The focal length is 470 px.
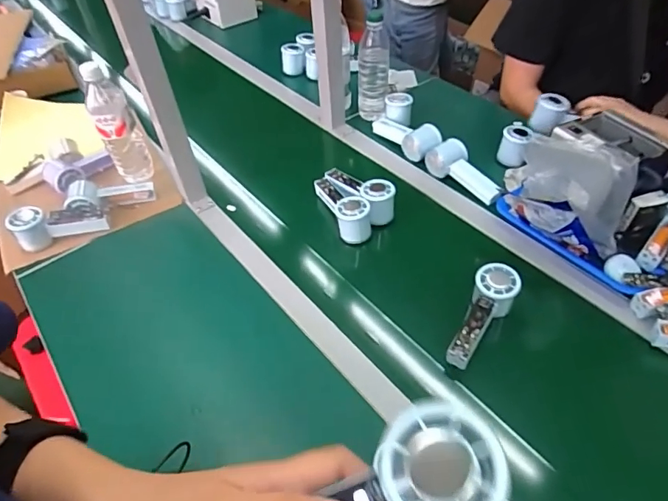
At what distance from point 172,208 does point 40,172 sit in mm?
286

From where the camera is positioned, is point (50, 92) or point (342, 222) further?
point (50, 92)

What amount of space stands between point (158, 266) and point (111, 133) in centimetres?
25.4

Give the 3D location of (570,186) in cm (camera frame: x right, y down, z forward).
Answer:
(34.0, -9.3, 67.2)

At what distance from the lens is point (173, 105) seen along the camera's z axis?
0.77 metres

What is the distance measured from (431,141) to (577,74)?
420 mm

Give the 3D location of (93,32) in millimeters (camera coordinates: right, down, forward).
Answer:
(-910, -827, 1764)

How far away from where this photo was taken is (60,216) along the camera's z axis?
78.8cm

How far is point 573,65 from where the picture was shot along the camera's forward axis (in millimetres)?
1020

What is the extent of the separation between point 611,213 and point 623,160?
0.261ft

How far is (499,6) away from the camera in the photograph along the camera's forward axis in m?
1.52

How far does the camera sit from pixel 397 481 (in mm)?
217

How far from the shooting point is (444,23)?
1.50m

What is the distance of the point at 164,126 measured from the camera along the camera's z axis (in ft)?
2.57

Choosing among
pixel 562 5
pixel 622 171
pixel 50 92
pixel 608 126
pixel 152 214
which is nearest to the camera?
pixel 622 171

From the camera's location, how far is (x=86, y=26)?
176.7 centimetres

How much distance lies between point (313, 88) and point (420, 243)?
0.51 meters

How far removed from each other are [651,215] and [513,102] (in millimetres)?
480

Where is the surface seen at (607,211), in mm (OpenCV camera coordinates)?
(371, -52, 632)

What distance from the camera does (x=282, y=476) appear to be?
0.24 meters

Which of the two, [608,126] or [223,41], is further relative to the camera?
[223,41]

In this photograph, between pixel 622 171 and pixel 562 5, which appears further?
pixel 562 5

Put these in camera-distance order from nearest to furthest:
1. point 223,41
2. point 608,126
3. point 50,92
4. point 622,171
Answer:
point 622,171 < point 608,126 < point 50,92 < point 223,41
